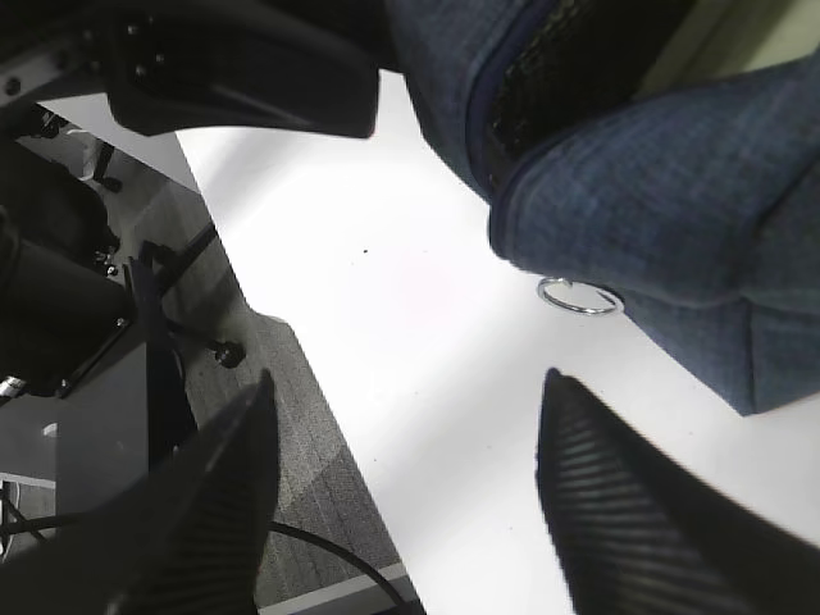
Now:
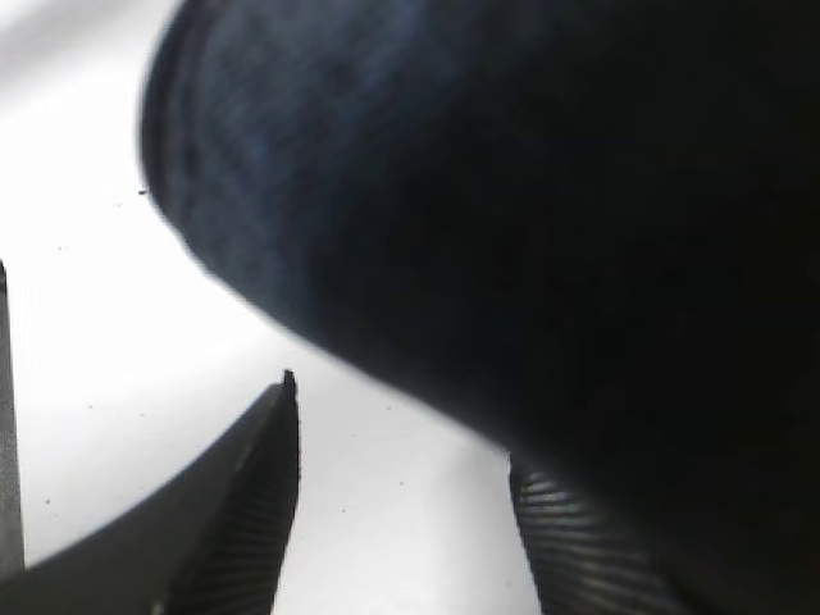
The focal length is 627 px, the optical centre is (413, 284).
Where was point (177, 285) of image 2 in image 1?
[413, 308]
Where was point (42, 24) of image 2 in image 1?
[251, 150]
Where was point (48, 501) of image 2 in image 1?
[375, 462]
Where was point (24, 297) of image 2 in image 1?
[312, 341]
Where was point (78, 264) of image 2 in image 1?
[341, 311]
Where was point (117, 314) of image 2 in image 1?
[379, 337]
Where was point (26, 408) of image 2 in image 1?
[340, 409]
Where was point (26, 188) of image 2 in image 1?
[286, 270]
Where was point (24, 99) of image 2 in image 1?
[260, 208]
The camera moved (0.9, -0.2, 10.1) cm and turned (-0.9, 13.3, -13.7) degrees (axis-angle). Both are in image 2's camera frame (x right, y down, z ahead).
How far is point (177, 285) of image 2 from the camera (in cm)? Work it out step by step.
In image 1: (413, 308)
Lens distortion: small
Without the rotation = (413, 308) rotated by (0.9, -13.3, 13.7) degrees = (261, 280)
Parallax in x = 261 - 177 = 84 px
Pixels from centre = 261 - 413 = -152 px
Depth = (focal length * move right - pixels from centre * move ahead) / parallax = (627 * 0.9 - (-152) * 10.1) / 84 = (564.3 - (-1535.2)) / 84 = 2099.5 / 84 = 25.0 cm
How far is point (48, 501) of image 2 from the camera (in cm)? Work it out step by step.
In image 1: (375, 462)
Lens distortion: small
Without the rotation = (375, 462) rotated by (0.9, -13.3, 13.7) degrees = (183, 428)
Parallax in x = 183 - 48 = 135 px
Pixels from centre = 183 - 413 = -230 px
Depth = (focal length * move right - pixels from centre * move ahead) / parallax = (627 * 0.9 - (-230) * 10.1) / 135 = (564.3 - (-2323)) / 135 = 2887.3 / 135 = 21.4 cm
